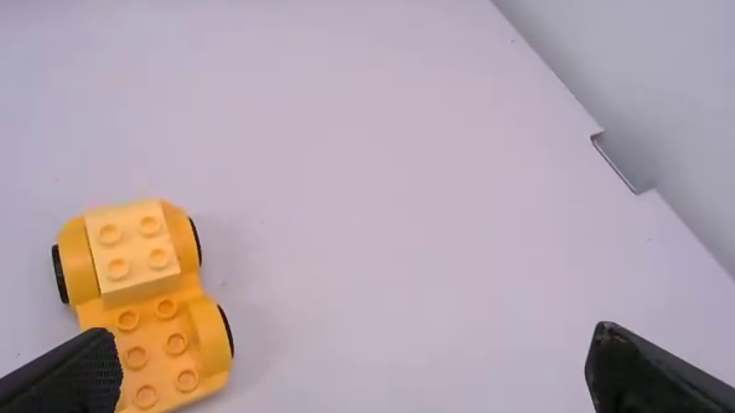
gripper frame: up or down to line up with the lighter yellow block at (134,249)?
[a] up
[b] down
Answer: [b] down
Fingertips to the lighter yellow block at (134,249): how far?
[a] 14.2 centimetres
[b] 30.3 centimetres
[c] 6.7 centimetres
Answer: [a] 14.2 centimetres
